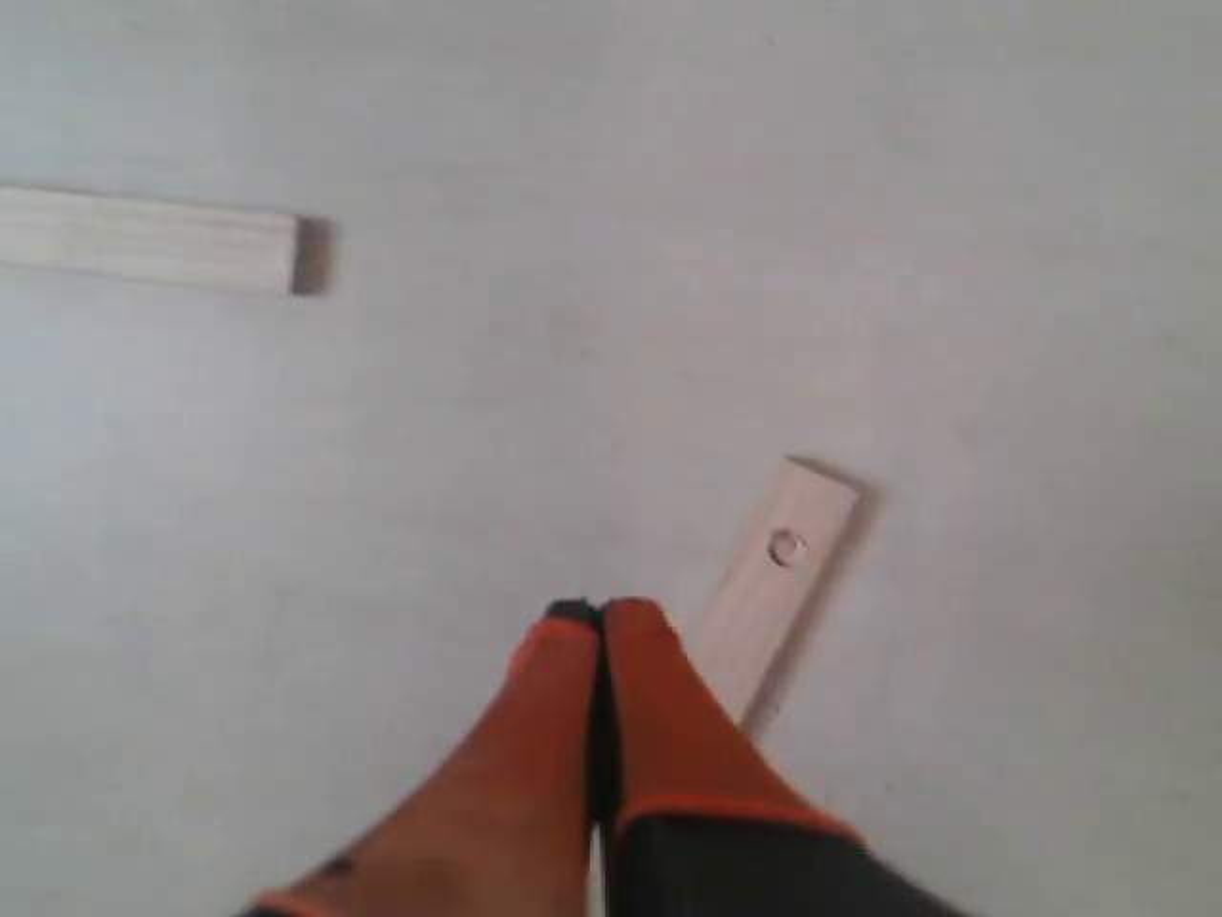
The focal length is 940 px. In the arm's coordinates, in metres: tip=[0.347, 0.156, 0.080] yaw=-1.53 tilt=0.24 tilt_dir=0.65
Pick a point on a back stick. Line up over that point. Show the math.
Back stick: pixel (151, 237)
Where the gripper would land: (656, 499)
Gap right in the picture ≈ -0.115 m
Gap up in the picture ≈ 0.055 m
Picture right, in the arm's axes = (cos(yaw), sin(yaw)) = (cos(-1.53), sin(-1.53)) = (0.041, -0.999)
Picture up, in the arm's axes = (-sin(yaw), cos(yaw)) = (0.999, 0.041)
Move = gap right × picture right + gap up × picture up = -0.115 × (0.041, -0.999) + 0.055 × (0.999, 0.041) = (0.050, 0.117) m
New position = tip + move = (0.347, 0.156) + (0.050, 0.117) = (0.397, 0.273) m
Distance to move = √(0.050² + 0.117²) = 0.127 m
Lined up before moving (within 0.02 m)? 0.127 ≥ 0.02, so no
